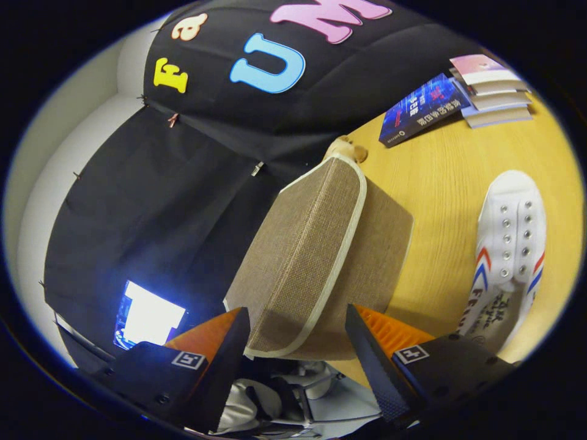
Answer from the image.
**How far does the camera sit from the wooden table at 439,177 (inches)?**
10.5

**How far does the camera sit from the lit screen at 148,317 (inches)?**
24.0

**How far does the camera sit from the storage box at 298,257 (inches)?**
7.1

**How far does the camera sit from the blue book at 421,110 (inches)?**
11.5

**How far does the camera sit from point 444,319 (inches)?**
5.7

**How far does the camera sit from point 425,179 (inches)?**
11.6

